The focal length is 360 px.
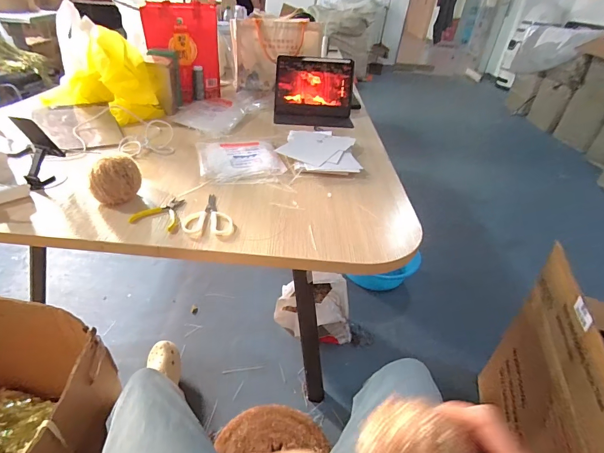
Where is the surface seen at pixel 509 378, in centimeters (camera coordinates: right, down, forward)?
(57.9, 42.9, 106.7)

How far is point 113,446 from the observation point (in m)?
0.531

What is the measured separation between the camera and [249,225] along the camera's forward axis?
67.8 cm

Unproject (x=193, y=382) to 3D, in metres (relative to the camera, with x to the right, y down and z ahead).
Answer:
(-0.365, 0.521, 1.174)

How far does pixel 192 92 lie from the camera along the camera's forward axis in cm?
125.3

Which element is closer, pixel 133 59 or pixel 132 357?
pixel 133 59

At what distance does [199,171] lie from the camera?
82.8 centimetres

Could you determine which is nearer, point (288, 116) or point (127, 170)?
point (127, 170)

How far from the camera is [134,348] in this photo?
47.83 inches

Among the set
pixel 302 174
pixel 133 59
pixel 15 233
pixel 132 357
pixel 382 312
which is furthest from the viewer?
pixel 382 312

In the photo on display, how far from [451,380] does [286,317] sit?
61.0cm

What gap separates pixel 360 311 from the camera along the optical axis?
1.492 meters

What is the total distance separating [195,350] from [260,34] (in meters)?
1.206

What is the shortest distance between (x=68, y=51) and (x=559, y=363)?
1617mm

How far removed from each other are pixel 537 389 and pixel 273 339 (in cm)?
81.8

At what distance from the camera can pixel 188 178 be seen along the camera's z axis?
79.8 cm

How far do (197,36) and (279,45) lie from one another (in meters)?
0.354

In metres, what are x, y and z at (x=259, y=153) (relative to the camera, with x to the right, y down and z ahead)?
(-0.110, -0.188, 0.914)

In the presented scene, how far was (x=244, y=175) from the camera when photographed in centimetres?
84.0

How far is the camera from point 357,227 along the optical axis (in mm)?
713

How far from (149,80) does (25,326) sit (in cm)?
86.9

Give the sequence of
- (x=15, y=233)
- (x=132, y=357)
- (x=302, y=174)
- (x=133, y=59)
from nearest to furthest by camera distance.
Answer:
(x=15, y=233) < (x=302, y=174) < (x=133, y=59) < (x=132, y=357)

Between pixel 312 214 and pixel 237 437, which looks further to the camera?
pixel 237 437
